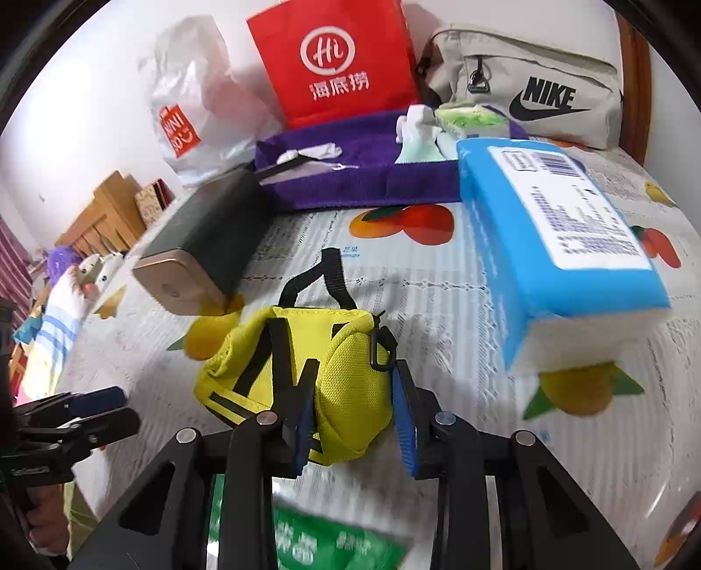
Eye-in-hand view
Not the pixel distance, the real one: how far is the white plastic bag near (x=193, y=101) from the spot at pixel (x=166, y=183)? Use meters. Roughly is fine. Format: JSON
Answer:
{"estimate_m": 0.51}
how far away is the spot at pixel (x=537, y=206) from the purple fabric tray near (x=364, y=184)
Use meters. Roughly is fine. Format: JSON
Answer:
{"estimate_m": 0.14}
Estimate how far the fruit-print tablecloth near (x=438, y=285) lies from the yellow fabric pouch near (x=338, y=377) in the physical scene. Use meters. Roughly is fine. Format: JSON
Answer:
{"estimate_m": 0.09}
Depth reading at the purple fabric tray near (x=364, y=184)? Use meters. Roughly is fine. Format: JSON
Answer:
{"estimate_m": 0.21}
